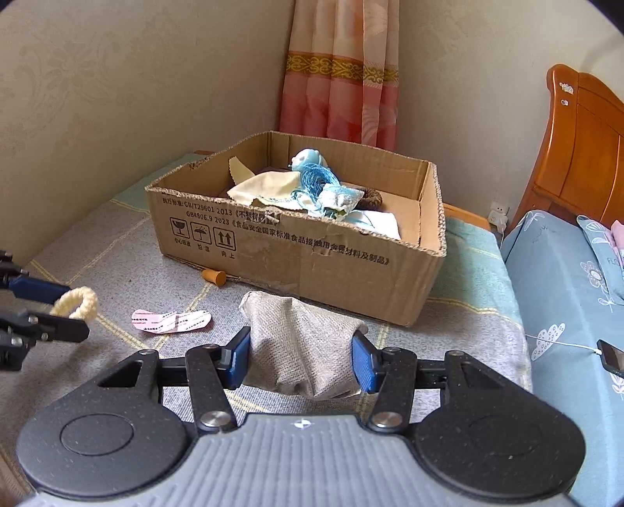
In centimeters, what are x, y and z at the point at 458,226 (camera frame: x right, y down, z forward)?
(22.1, -5.8, 36.9)

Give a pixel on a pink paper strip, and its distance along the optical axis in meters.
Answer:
(172, 321), 0.212 meters

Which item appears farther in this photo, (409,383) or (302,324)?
(302,324)

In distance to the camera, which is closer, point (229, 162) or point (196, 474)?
point (196, 474)

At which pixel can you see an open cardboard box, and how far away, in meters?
[312, 254], 0.207 meters

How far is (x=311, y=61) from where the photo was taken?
66.8 centimetres

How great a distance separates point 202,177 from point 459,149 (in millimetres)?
1082

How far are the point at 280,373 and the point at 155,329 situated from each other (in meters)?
0.14

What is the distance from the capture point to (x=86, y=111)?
0.28 meters

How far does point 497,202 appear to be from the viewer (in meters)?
1.04

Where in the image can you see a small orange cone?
[215,277]

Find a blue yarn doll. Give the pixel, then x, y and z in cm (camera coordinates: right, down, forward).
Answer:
(312, 172), at (1.2, -12.3, 36.1)

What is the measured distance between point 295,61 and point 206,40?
1.141 ft

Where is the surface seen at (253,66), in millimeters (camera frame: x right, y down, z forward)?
(-123, -504, 593)

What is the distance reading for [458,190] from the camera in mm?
1087

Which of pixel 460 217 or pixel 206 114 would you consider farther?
pixel 206 114

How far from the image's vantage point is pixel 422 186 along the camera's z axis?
0.38 metres

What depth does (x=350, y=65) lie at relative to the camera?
650 millimetres

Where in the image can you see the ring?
(76,302)

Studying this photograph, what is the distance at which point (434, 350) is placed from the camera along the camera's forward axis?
210 mm

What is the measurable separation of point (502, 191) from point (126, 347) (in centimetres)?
133.8

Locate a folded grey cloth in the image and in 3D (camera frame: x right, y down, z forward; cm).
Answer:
[300, 343], at (-0.1, 3.5, 13.1)

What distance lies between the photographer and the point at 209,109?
1.721 ft
